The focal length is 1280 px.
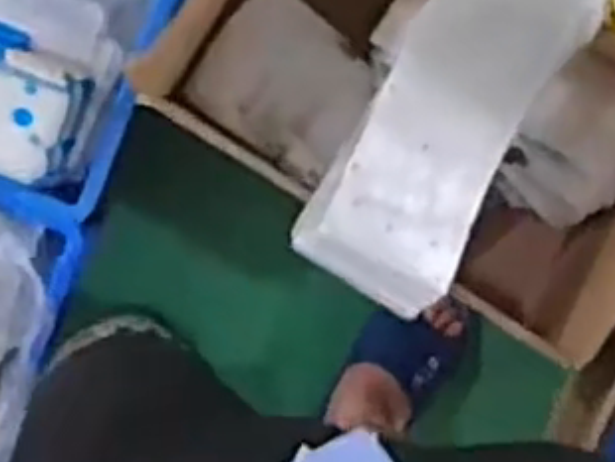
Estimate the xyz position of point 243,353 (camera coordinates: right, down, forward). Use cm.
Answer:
(-7.6, 14.3, 150.5)

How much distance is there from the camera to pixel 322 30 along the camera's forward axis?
58.36 inches

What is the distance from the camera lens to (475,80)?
45.96 inches

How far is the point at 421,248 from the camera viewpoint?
118.5cm

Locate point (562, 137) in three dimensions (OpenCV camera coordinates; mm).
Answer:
(266, -99, 1371)

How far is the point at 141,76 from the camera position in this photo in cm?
142.0

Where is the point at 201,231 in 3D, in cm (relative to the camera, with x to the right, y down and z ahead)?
(-12.4, 0.0, 149.7)

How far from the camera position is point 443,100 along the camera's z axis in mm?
1165

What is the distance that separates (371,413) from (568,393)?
23.3 centimetres

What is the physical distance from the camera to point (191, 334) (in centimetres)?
149.7

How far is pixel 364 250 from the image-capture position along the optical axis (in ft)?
3.840

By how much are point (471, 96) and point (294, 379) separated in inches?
18.67

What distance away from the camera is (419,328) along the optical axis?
1522mm

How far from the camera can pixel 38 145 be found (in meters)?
1.215
